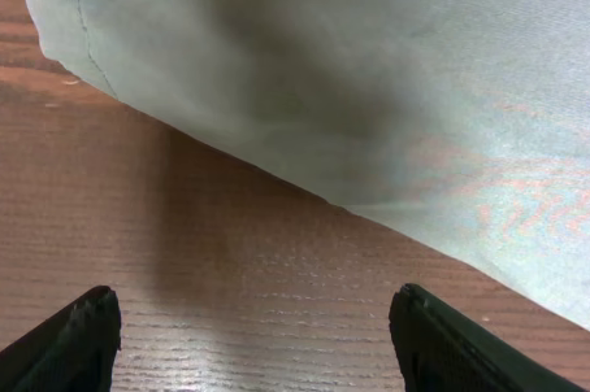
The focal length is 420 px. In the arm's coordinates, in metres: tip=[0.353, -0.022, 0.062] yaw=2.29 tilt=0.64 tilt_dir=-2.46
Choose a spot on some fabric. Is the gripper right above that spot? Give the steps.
Fabric: pixel (442, 87)
Where the gripper would land: (249, 278)
Gap right in the picture: about 0.078 m
Gap up in the picture: about 0.077 m
Picture right, in the arm's axes = (cos(yaw), sin(yaw)) = (cos(2.29), sin(2.29)) = (-0.659, 0.752)
Picture up, in the arm's axes = (-sin(yaw), cos(yaw)) = (-0.752, -0.659)
Move = gap right * picture right + gap up * picture up = 0.078 * (-0.659, 0.752) + 0.077 * (-0.752, -0.659) = (-0.109, 0.008) m
New position = tip + move = (0.353, -0.022) + (-0.109, 0.008) = (0.244, -0.014) m
Length of the move = sqrt((-0.109)^2 + 0.008^2) = 0.109 m
Lined up (within 0.02 m)? 0.109 >= 0.02, so no
